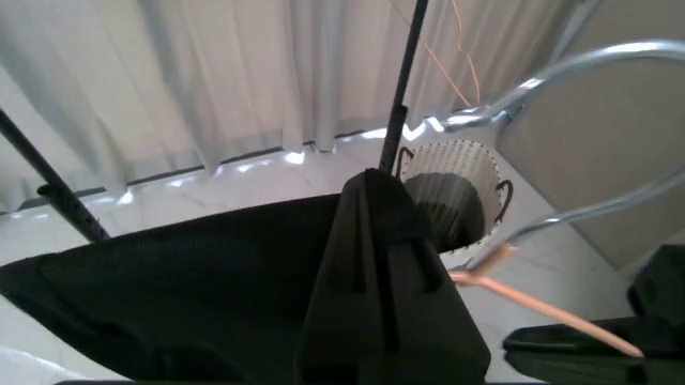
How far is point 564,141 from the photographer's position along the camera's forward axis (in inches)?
59.61

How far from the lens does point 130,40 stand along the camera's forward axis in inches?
44.29

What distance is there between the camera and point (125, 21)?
107.7cm

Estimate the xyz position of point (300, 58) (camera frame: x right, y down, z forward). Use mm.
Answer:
(-156, -536, 1359)

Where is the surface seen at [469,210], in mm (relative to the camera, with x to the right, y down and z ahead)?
(474, 56, 1275)

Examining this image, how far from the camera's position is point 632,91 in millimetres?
1253

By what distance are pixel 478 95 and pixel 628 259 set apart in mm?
1016

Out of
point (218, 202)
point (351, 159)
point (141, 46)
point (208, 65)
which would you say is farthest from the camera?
point (351, 159)

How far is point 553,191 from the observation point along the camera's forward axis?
63.28 inches

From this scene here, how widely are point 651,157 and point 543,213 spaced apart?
45.8cm

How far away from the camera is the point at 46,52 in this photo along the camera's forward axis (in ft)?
3.489

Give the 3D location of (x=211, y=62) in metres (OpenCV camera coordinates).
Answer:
(-0.487, -0.502, 1.308)

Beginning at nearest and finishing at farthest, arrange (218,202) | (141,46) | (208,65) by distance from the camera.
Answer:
1. (141,46)
2. (208,65)
3. (218,202)

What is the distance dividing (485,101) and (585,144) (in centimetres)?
64.0

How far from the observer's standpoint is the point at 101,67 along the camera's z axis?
1167 millimetres

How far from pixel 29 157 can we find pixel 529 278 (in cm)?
156.2

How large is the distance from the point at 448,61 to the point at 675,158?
92.5 cm

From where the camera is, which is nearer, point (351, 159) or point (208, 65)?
point (208, 65)

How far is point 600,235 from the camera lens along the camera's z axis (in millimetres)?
1460

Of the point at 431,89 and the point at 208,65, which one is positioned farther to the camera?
the point at 431,89

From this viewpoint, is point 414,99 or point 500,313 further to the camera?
point 414,99

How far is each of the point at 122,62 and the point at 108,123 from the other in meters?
0.284

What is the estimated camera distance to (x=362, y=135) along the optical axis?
1.818 metres
